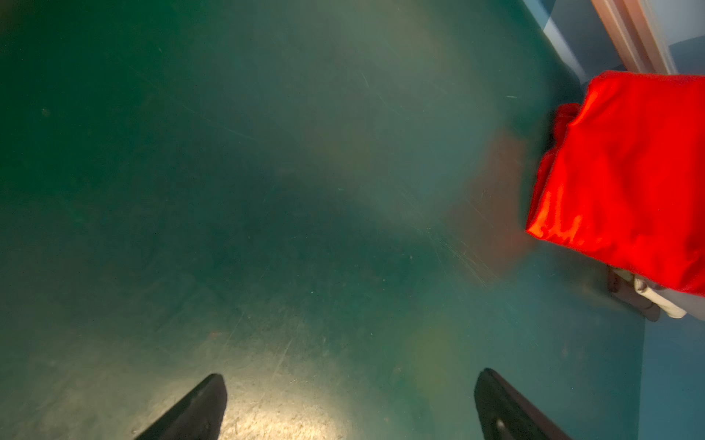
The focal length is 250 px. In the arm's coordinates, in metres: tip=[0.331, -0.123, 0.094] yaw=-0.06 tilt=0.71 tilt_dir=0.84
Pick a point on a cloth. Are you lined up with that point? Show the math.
Cloth: pixel (618, 202)
Where the gripper would land, going straight down: (288, 315)
Error right in the picture ≈ 0.342 m
Error up in the picture ≈ 0.089 m
Picture right, in the arm's axes = (cos(yaw), sin(yaw)) = (cos(-0.06), sin(-0.06)) = (0.998, -0.060)
Picture up, in the arm's axes = (-sin(yaw), cos(yaw)) = (0.060, 0.998)
Move = error right × picture right + error up × picture up = 0.342 × (0.998, -0.060) + 0.089 × (0.060, 0.998) = (0.347, 0.068) m
New position = tip + move = (0.331, -0.123) + (0.347, 0.068) = (0.678, -0.055) m
Distance to move = √(0.347² + 0.068²) = 0.354 m
Lined up (within 0.02 m)? 0.354 ≥ 0.02, so no
